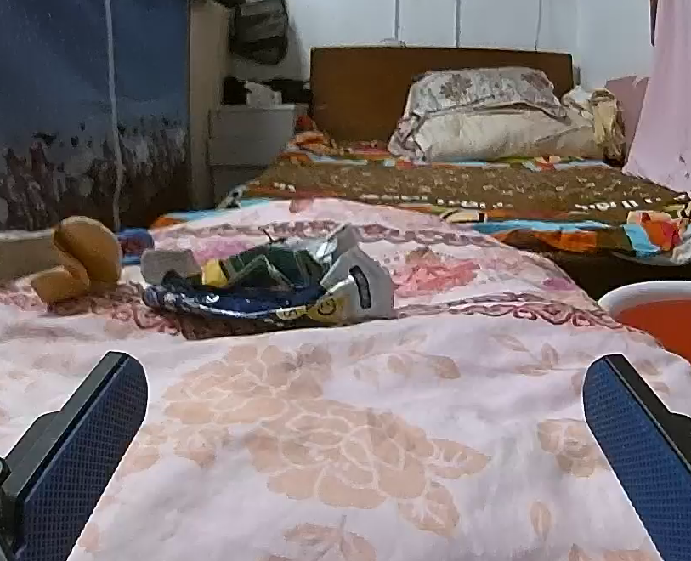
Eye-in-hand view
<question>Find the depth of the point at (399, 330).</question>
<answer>Approx. 25.2 centimetres.</answer>
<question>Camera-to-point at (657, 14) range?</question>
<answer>Approx. 155.1 centimetres.</answer>
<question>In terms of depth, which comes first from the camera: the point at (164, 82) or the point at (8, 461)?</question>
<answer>The point at (8, 461).</answer>
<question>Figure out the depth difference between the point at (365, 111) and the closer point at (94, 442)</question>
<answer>Approx. 253.0 centimetres.</answer>
